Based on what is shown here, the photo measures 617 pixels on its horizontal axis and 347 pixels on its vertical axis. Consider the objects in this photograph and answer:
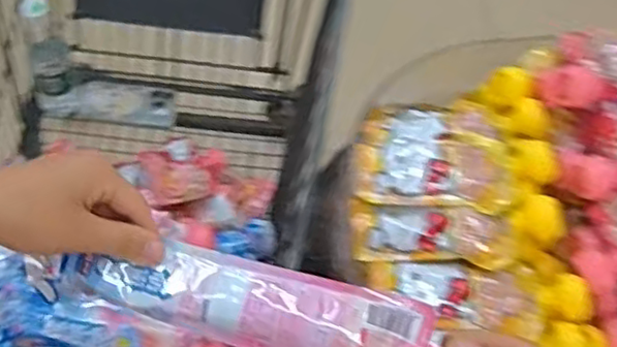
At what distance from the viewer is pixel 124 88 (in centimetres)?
103.3

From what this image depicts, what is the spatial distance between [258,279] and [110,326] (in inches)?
14.46

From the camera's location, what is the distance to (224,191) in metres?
0.93

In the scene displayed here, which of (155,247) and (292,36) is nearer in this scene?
(155,247)

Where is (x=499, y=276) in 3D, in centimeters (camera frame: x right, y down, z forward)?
(13.6, 7.6, 53.6)

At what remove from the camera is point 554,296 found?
0.53m

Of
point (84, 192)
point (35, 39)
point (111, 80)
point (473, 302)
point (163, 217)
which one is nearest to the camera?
point (84, 192)

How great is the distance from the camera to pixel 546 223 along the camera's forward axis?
0.54m

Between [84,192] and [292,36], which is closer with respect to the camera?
[84,192]

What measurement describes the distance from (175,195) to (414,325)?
54.7cm

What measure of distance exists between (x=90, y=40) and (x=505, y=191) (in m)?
0.66

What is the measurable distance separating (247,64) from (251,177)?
168 mm

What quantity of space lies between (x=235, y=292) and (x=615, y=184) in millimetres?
320

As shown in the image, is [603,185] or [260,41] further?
[260,41]

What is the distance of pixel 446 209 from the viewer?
21.55 inches

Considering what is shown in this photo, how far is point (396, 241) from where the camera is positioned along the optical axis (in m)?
0.54

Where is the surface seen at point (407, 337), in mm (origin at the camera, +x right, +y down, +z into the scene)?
(51, 87, 378)

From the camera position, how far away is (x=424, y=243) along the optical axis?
0.54m

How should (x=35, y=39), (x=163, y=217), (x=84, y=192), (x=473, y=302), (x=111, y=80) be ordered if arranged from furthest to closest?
(x=111, y=80), (x=35, y=39), (x=163, y=217), (x=473, y=302), (x=84, y=192)

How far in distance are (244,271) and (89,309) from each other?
0.38 metres

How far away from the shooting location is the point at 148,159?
0.88m

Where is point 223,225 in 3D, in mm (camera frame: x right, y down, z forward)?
(-114, 69, 902)

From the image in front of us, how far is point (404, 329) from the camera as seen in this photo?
14.90 inches
